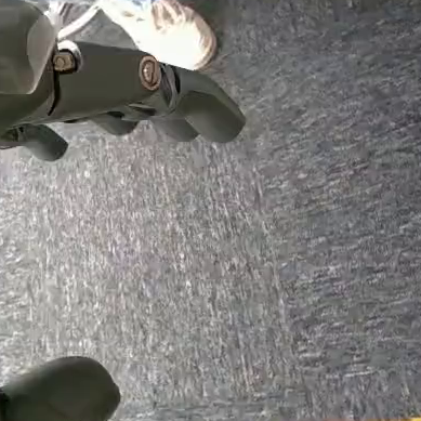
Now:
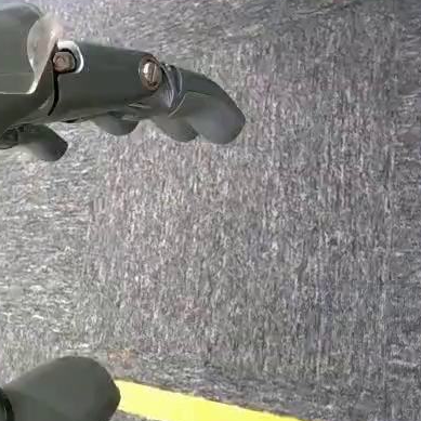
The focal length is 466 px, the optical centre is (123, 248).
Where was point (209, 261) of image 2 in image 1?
[138, 311]
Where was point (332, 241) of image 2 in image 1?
[232, 267]
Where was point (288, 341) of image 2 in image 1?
[217, 363]
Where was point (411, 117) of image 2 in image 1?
[265, 154]
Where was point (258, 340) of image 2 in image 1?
[193, 370]
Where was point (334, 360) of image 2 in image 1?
[258, 369]
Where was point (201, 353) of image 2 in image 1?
[149, 396]
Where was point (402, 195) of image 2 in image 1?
[273, 216]
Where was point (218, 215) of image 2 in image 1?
[137, 270]
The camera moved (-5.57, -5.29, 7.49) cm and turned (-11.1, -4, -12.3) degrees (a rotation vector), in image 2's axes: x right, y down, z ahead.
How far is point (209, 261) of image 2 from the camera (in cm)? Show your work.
In image 1: (138, 311)
Lens distortion: small
With the camera's turn undone = (138, 311) rotated by (11.1, 4, 12.3) degrees = (166, 226)
Disparity in x = 166 - 209 = -43 px
Pixels from centre = 166 - 123 = 43 px
Depth = (focal length * move right - pixels from centre * move ahead) / disparity = (466 * (-5.57) - 43 * 7.49) / (-43) = (-2595.62 - 322.07) / (-43) = -2917.69 / (-43) = 67.9 cm
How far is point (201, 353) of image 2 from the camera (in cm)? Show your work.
In image 1: (149, 396)
Lens distortion: small
With the camera's turn undone = (149, 396) rotated by (11.1, 4, 12.3) degrees = (158, 308)
Disparity in y = 308 - 353 = -45 px
Pixels from centre = 308 - 248 = 60 px
Depth = (focal length * move down - pixels from centre * move ahead) / disparity = (466 * (-5.29) - 60 * 7.49) / (-45) = (-2465.14 - 449.4) / (-45) = -2914.54 / (-45) = 64.8 cm
